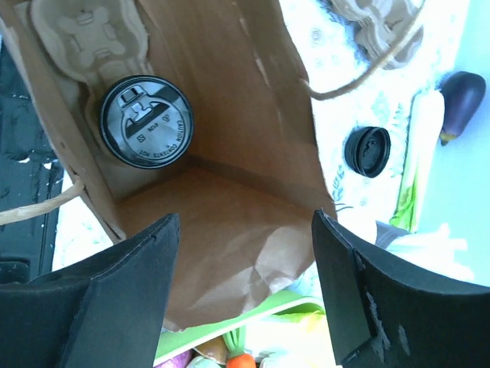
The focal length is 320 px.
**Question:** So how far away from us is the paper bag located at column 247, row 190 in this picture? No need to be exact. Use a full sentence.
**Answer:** Relative to the camera, the paper bag sits at a depth of 31 centimeters.

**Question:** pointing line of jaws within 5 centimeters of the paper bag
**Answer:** no

